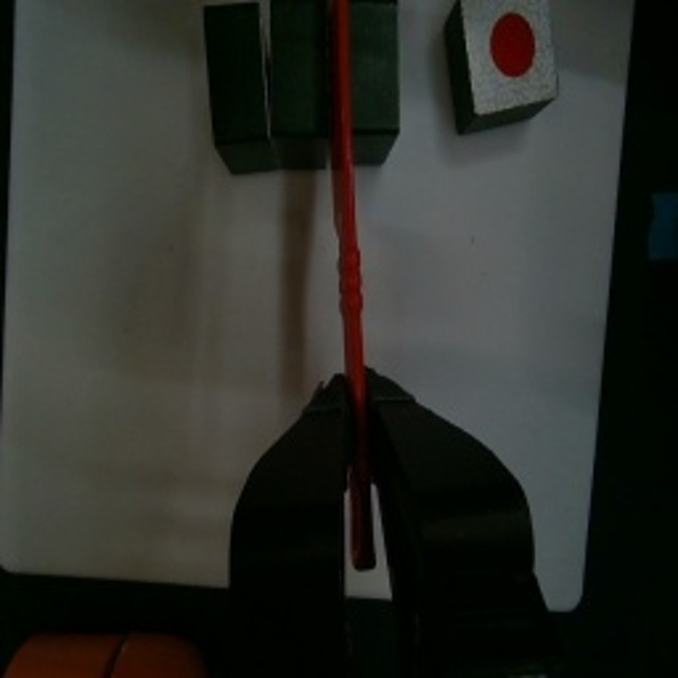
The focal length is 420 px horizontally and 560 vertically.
3D distance between the surface at 184,499 and the surface at 578,263 = 20 cm
range to the white cutting board near 160,321 = 18 cm
the surface at 218,99 camera depth = 14 cm
